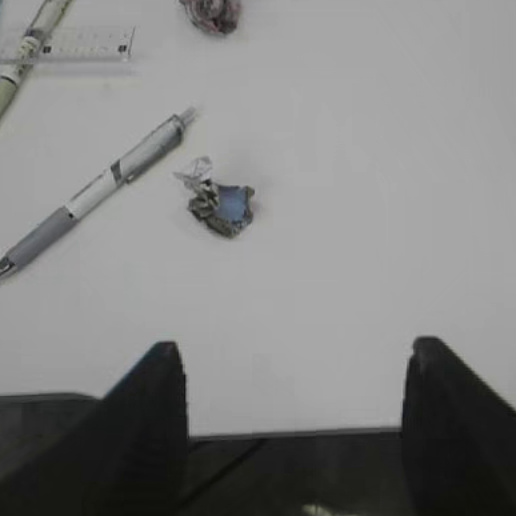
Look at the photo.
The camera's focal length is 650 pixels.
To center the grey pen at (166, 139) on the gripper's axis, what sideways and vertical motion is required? 2.7 inches to the left, 1.7 inches down
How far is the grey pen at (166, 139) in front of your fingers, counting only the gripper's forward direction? about 10.7 inches
